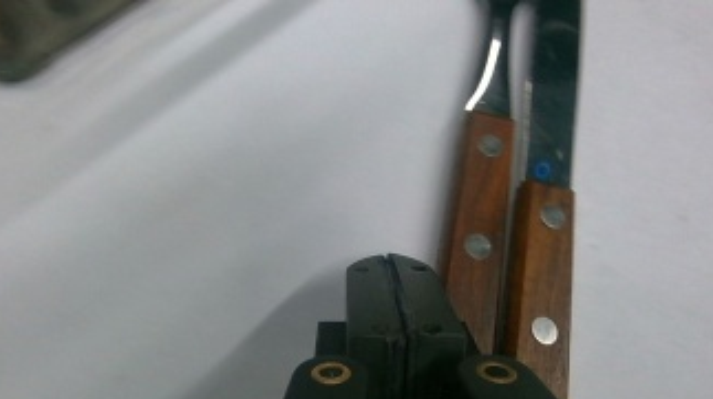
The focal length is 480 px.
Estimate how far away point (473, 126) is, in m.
0.125
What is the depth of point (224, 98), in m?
0.130
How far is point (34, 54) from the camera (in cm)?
12.3
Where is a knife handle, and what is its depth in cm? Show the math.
Position in the image: (535, 340)
Edge pixels: (508, 290), (570, 292)
Size in the image = √((570 − 508)² + (292 − 290)²) = 62 px
True size ≈ 1.4 cm
Depth = focal length × true size ÷ size in the image = 480 × 1.4 ÷ 62 = 10.8 cm
